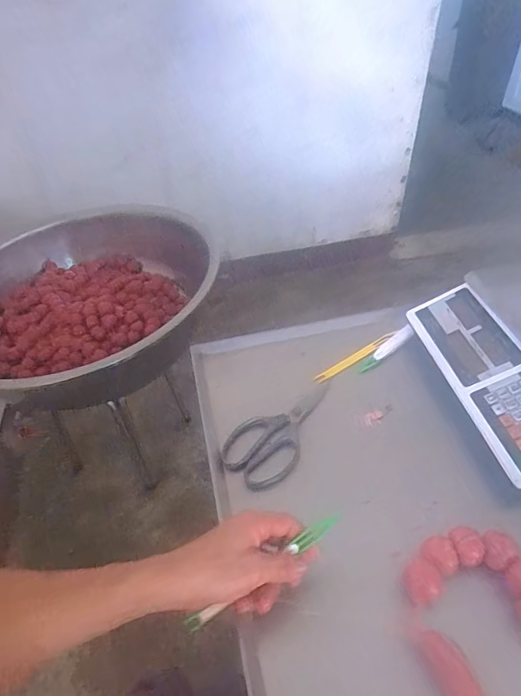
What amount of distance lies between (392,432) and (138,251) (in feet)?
3.447

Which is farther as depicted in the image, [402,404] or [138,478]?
[138,478]

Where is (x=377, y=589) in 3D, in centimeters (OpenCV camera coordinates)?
(13.1, 27.1, 48.4)

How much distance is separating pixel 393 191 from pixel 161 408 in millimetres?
1465

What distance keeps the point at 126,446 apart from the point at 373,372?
3.167 feet

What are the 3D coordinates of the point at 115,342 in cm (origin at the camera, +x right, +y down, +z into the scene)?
(-35.2, -1.4, 105.0)

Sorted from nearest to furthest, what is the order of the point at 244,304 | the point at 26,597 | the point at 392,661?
the point at 26,597 → the point at 392,661 → the point at 244,304

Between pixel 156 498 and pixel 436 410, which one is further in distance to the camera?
pixel 156 498

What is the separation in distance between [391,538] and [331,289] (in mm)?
1610

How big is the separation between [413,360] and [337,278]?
1425 mm

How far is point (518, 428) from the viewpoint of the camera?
0.531 m

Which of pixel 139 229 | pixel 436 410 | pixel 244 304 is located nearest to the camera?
pixel 436 410

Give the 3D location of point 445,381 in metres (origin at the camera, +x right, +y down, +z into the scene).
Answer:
(0.262, 0.047, 0.610)

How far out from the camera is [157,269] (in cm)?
136.9

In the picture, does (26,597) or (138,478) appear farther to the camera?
(138,478)

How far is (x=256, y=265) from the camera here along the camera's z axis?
1.975 meters

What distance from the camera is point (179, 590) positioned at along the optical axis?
36.2cm

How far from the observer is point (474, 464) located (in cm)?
53.2

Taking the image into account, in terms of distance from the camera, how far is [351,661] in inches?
19.68

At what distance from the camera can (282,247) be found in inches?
80.88

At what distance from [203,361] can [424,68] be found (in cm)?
179.5

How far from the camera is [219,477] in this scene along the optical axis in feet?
1.819

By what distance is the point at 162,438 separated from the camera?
1.518m
